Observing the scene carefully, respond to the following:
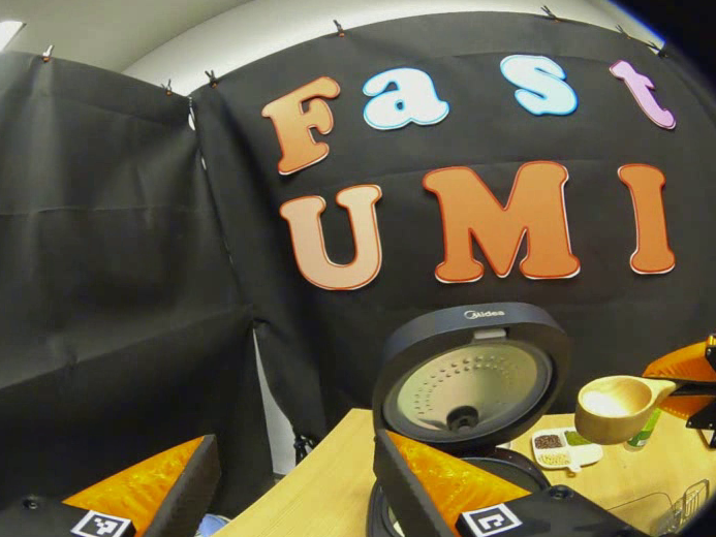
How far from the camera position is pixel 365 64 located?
80.7 cm

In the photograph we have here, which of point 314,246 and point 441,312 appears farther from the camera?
point 314,246

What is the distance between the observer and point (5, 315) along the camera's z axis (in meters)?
0.329

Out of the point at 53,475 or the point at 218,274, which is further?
the point at 218,274

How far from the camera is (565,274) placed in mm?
676

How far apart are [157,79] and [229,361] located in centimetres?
151.1

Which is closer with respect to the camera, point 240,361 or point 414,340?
point 414,340

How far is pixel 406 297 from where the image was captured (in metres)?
0.870

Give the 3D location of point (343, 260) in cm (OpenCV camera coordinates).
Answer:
(-4.1, -2.5, 94.5)

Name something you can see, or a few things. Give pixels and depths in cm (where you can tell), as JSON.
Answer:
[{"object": "rice cooker", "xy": [471, 385], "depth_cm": 34.7}, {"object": "wire basket", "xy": [679, 512]}]

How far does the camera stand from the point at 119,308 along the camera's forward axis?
619 millimetres

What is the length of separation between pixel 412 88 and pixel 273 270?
79.5 centimetres

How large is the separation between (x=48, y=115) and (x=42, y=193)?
0.845ft

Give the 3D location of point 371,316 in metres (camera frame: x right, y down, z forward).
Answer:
(0.041, 0.154, 0.935)

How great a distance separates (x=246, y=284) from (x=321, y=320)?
31.5cm

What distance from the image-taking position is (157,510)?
59mm

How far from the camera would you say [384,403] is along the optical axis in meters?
0.345

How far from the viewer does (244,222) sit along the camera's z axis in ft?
3.535
